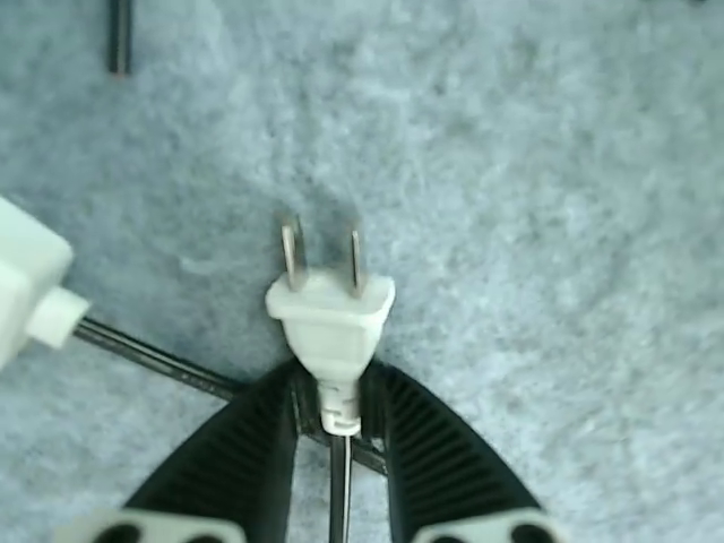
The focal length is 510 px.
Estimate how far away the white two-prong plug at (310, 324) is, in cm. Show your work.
True span ≈ 2.2 cm
Edges: (269, 314), (378, 341)
Span in the image = √((378 - 269)² + (341 - 314)²) = 112 px
Distance from the camera = focal length · true span / span in the image = 510 · 2.2 / 112 = 10.0 cm
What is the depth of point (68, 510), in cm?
13.2
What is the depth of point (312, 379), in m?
0.109
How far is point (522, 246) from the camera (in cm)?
10.3
